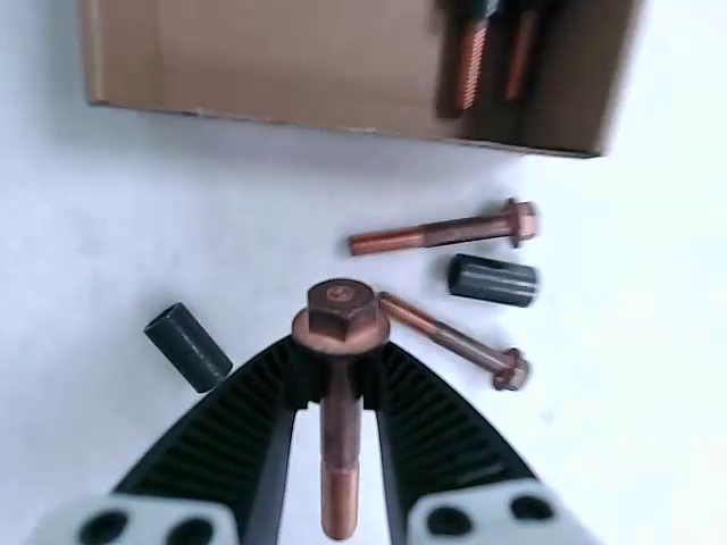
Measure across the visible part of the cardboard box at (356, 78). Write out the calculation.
Actual size ≈ 16.0 cm
Edge pixels: (84, 78), (621, 78)
Size in pixels = 621 - 84 = 537 px
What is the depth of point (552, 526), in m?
0.071
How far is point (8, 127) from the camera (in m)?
0.199
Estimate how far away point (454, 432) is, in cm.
9.6
